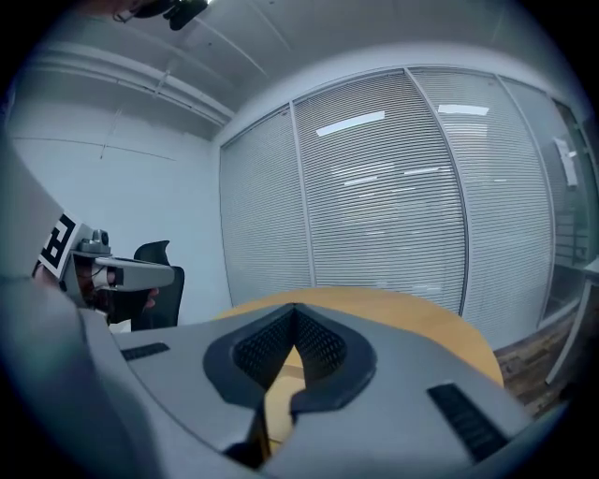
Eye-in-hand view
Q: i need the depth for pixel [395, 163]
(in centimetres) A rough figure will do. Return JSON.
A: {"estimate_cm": 76}
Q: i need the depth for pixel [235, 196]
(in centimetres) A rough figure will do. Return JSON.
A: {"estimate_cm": 142}
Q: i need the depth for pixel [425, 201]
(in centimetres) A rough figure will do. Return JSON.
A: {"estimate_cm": 69}
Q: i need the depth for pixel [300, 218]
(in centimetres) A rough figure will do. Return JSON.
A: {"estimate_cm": 109}
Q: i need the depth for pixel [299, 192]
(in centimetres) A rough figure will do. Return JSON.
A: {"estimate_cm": 108}
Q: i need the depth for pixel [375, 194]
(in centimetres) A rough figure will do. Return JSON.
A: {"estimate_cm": 83}
